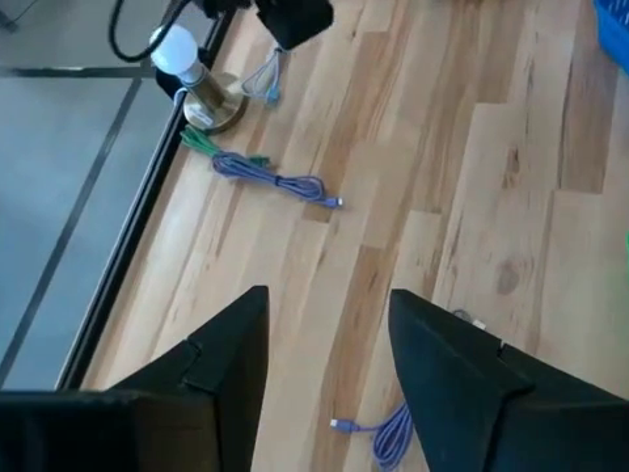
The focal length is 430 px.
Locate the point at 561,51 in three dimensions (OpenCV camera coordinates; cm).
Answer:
(28.0, -21.0, 49.7)

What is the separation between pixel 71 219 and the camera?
78.21 inches

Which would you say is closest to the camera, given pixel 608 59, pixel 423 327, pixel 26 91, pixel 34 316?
pixel 423 327

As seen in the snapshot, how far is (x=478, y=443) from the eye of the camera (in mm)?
66

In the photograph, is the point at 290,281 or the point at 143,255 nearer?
the point at 290,281

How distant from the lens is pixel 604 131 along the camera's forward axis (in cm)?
45.0

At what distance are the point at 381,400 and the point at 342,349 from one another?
0.06 metres

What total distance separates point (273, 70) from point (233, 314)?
608 millimetres

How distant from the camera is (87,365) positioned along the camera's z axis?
54.9cm

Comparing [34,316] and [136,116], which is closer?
[34,316]

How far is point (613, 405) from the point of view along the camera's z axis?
4.2 cm

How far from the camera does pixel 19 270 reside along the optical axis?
1.98 meters

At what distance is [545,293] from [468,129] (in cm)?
20.2

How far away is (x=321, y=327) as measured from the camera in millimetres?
467

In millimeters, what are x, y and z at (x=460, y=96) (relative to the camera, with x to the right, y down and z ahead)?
(174, -167, 518)

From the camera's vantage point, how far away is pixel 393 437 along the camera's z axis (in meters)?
0.40

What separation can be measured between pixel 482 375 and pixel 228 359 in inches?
1.54

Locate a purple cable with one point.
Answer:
(266,176)
